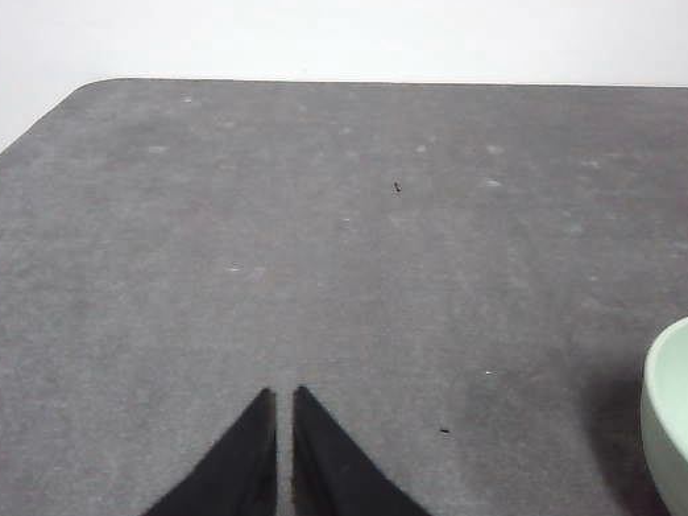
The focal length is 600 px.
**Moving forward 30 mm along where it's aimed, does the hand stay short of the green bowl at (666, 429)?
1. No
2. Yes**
2

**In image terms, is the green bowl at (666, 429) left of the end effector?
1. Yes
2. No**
2

